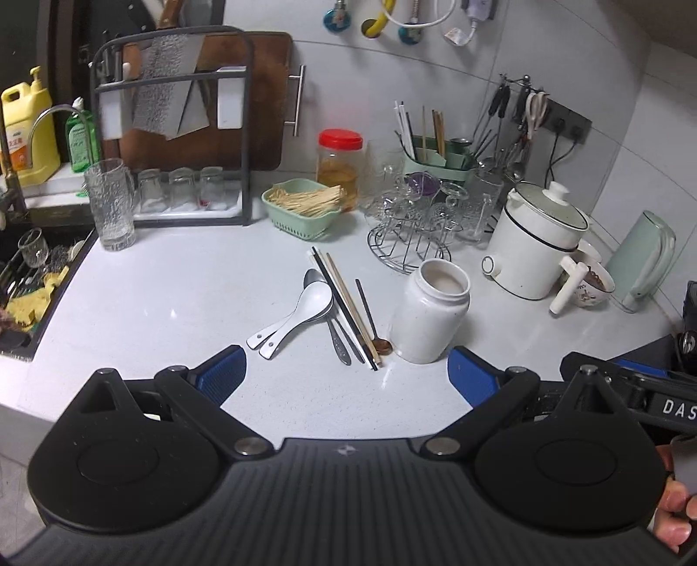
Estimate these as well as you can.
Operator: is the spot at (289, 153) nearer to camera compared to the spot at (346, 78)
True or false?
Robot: false
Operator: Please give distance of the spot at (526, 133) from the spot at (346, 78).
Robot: Going straight from the spot at (526, 133) to the spot at (346, 78) covers 0.42 meters.
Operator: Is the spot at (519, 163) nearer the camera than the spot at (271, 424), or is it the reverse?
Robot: Between the spot at (519, 163) and the spot at (271, 424), the one that comes first in depth is the spot at (271, 424).
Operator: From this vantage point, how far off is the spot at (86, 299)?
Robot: Seen from the camera, the spot at (86, 299) lies at a depth of 0.40 meters.
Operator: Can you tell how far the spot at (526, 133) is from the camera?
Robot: Judging by eye, the spot at (526, 133) is 0.61 meters from the camera.
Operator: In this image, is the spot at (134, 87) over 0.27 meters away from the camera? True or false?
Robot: true
